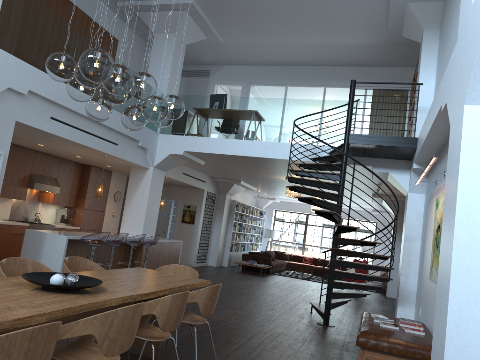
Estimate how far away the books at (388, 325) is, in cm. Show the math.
Edge pixels: (379, 323), (398, 327)
Real size ~ 24.9 cm
Size in pixels = sqrt((398 - 379)**2 + (327 - 323)**2) = 19 px
Focal length ~ 420 px
Depth = focal length * real size / size in pixels = 420 * 24.9 / 19 = 550.4 cm
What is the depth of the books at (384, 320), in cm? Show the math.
Edge pixels: (373, 319), (394, 321)
Real size ~ 26.8 cm
Size in pixels = sqrt((394 - 373)**2 + (321 - 319)**2) = 21 px
Depth = focal length * real size / size in pixels = 420 * 26.8 / 21 = 536.0 cm
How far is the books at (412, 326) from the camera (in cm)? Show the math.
Edge pixels: (399, 322), (423, 327)
Real size ~ 32.3 cm
Size in pixels = sqrt((423 - 399)**2 + (327 - 322)**2) = 25 px
Depth = focal length * real size / size in pixels = 420 * 32.3 / 25 = 542.6 cm
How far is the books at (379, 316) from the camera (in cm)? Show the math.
Edge pixels: (370, 315), (388, 318)
Real size ~ 24.7 cm
Size in pixels = sqrt((388 - 370)**2 + (318 - 315)**2) = 18 px
Depth = focal length * real size / size in pixels = 420 * 24.7 / 18 = 576.3 cm
